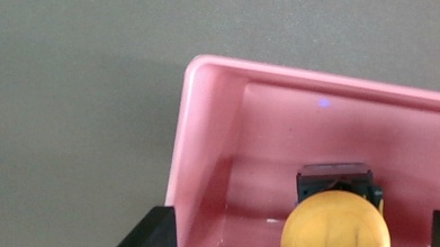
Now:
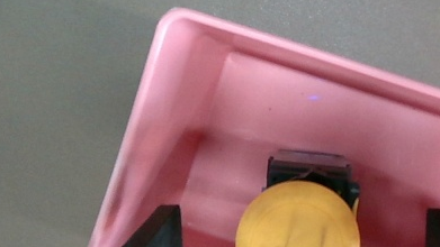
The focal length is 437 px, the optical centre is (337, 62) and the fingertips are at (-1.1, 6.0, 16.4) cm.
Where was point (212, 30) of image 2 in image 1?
[231, 69]
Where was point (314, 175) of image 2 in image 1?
[340, 184]
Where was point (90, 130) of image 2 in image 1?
[130, 173]
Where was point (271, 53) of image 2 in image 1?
[285, 80]
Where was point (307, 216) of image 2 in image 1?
[340, 221]
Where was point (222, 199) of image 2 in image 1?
[259, 217]
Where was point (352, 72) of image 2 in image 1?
[360, 88]
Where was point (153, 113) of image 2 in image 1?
[191, 151]
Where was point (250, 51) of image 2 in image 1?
[265, 80]
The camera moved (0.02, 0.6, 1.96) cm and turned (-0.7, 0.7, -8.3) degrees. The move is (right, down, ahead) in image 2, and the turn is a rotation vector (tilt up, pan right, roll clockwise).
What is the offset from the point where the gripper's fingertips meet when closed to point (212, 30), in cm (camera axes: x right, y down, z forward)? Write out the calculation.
In image 1: (231, 69)
Lens distortion: small
Corrected for the turn = (231, 69) rotated by (0.7, -0.7, 8.3) degrees = (226, 48)
Parallax in y = 48 − 30 = 18 px
Pixels from centre = 48 − 62 = -14 px
Depth = (focal length × move down − pixels from centre × move ahead) / parallax = (437 × 0.6 − (-14) × 1.96) / 18 = (262.2 − (-27.44)) / 18 = 289.64 / 18 = 16.1 cm
Right of the camera = (x − centre x) × depth / focal length = (212 − 337) × 16.1 / 437 = -4.6 cm
Down from the camera = (y − centre y) × depth / focal length = (30 − 62) × 16.1 / 437 = -1.2 cm
Offset = (right, down, depth) − fingertips = (-4.6, -1.2, 16.1) − (-1.1, 6.0, 16.4) = (-3.5, -7.2, -0.3) cm
Would closing now pinch that exact spot? no
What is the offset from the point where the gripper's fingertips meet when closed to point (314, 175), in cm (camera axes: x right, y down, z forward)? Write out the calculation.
In image 1: (340, 184)
Lens distortion: small
Corrected for the turn = (340, 184) rotated by (0.7, -0.7, 8.3) degrees = (317, 177)
Parallax in x = 317 − 314 = 3 px, too small to triangulate
Estimated depth ≈ 16.5 cm
Right of the camera = (x − centre x) × depth / focal length = (314 − 337) × 16.5 / 437 = -0.9 cm
Down from the camera = (y − centre y) × depth / focal length = (175 − 62) × 16.5 / 437 = 4.3 cm
Offset = (right, down, depth) − fingertips = (-0.9, 4.3, 16.5) − (-1.1, 6.0, 16.4) = (0.2, -1.7, 0.1) cm
Would closing now pinch that exact spot? maybe
